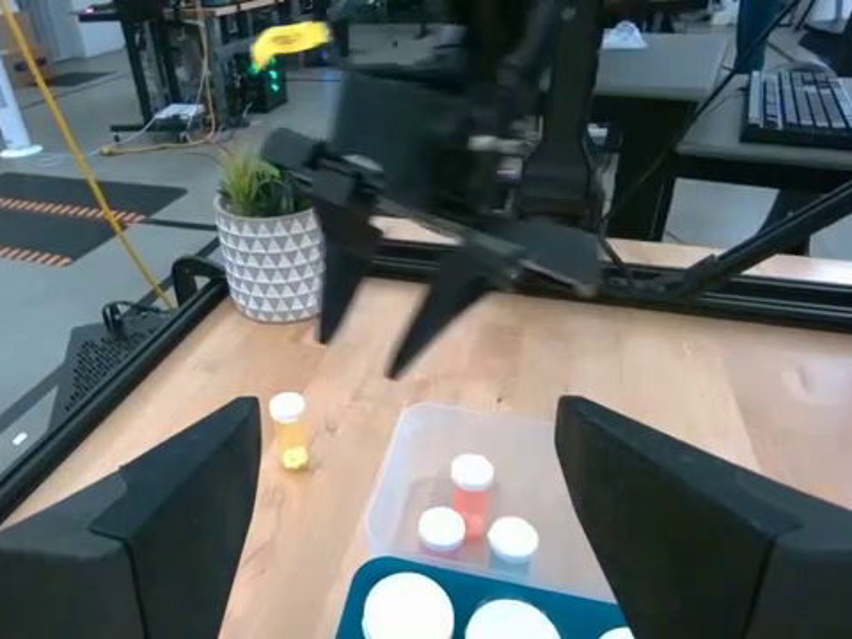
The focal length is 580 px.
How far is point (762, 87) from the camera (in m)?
1.05
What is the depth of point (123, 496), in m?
0.07
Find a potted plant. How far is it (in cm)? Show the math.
Position in the image: (270, 236)
Edge pixels: (260, 159), (281, 321)
Apparent size = √((281 - 260)² + (321 - 159)²) = 163 px
Real size ≈ 17.0 cm
Distance from the camera = focal length · real size / apparent size = 580 · 17.0 / 163 = 60.5 cm
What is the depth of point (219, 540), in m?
0.08
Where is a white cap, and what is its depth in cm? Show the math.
Position in the image: (409, 609)
Edge pixels: (364, 605), (451, 605)
Apparent size = 451 - 364 = 87 px
Real size ≈ 4.3 cm
Distance from the camera = focal length · real size / apparent size = 580 · 4.3 / 87 = 28.7 cm
